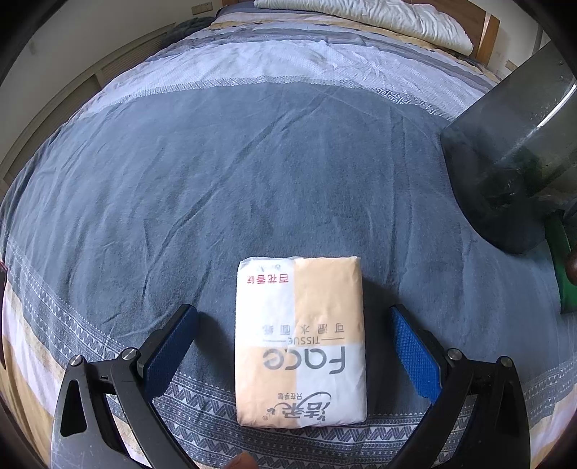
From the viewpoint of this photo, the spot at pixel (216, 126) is 16.5 centimeters away.
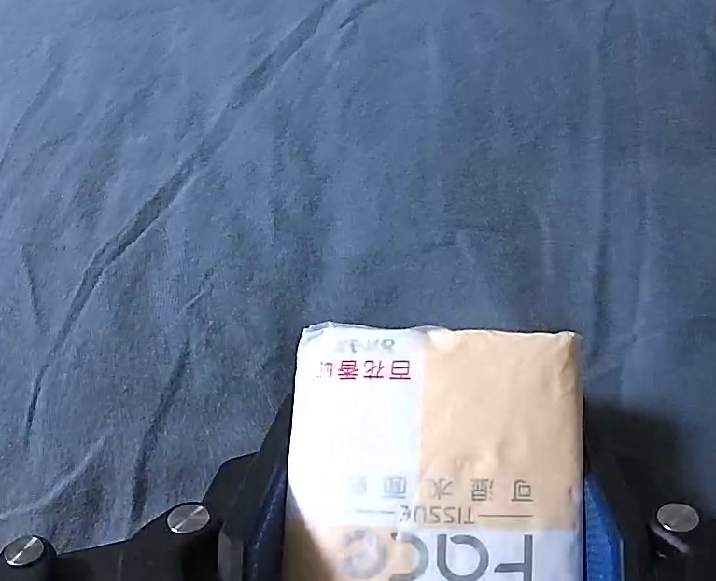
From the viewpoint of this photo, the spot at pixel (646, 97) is 15.8 centimeters away.
